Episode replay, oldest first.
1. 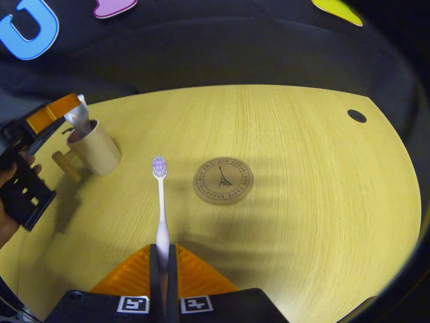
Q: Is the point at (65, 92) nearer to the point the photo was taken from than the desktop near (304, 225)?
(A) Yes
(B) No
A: B
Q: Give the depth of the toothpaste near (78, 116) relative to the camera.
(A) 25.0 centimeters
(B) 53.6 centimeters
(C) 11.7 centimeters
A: A
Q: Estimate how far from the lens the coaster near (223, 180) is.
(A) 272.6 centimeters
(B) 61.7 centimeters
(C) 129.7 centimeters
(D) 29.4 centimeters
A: D
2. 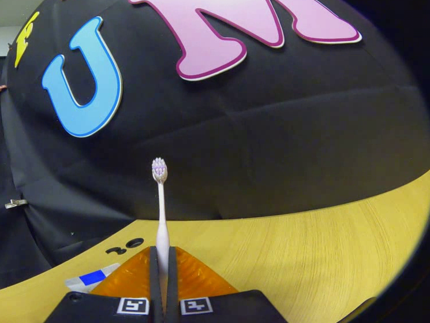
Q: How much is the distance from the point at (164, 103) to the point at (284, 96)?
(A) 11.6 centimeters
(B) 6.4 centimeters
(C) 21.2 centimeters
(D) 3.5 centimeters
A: C
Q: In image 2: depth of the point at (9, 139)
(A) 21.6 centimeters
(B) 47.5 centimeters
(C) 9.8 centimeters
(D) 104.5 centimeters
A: B
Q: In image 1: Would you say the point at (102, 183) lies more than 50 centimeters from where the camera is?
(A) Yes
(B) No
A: B
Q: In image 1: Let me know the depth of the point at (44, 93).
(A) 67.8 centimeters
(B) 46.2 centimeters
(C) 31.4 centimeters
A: B
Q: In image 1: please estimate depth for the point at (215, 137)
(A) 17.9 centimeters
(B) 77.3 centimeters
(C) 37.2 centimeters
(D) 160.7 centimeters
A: C
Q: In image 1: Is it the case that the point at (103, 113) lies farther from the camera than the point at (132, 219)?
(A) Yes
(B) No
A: A
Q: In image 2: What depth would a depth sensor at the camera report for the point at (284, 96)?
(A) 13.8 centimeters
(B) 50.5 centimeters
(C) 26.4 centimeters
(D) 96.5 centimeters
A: C
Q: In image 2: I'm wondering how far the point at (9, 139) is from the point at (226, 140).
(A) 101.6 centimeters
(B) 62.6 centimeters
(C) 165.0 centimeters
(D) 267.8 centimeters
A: A
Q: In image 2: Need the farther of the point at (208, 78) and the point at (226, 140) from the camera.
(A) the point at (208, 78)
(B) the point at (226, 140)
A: B
